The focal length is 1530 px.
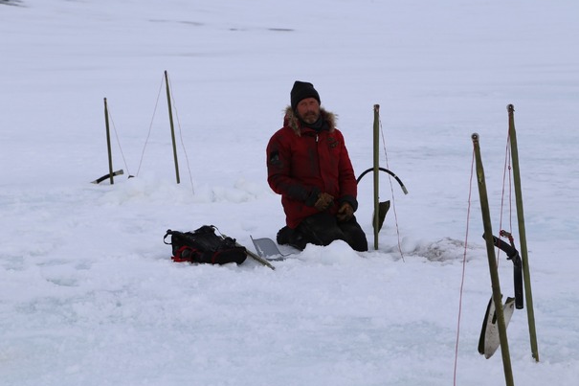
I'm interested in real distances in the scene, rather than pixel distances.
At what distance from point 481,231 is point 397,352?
4624 mm

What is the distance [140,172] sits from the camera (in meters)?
17.5

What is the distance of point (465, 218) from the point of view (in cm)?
1231

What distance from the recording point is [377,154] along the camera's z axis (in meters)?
10.2

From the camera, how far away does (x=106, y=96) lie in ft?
104

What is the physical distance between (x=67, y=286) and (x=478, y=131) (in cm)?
1337

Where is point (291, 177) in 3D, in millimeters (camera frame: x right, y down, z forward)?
(13, -105, 10477)

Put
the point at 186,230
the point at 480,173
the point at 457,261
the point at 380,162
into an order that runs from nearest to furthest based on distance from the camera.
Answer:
1. the point at 480,173
2. the point at 457,261
3. the point at 186,230
4. the point at 380,162

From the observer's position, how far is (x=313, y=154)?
33.8ft

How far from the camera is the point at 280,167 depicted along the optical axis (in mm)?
10203

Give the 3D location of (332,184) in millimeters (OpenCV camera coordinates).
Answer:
(294, -59, 10430)

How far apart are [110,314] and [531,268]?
278cm

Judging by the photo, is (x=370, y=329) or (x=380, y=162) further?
(x=380, y=162)

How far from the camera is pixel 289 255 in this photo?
33.8 feet

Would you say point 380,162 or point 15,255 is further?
point 380,162

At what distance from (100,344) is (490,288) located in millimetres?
2465

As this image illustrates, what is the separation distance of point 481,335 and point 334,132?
5.02 m

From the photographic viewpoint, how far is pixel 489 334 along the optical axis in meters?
5.49

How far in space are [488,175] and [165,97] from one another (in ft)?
52.3

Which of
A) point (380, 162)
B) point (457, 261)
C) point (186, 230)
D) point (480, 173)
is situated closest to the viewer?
point (480, 173)

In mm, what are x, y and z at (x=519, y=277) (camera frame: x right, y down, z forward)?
(858, 315, 5717)

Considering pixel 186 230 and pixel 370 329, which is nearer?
pixel 370 329

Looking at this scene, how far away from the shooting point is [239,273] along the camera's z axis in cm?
941
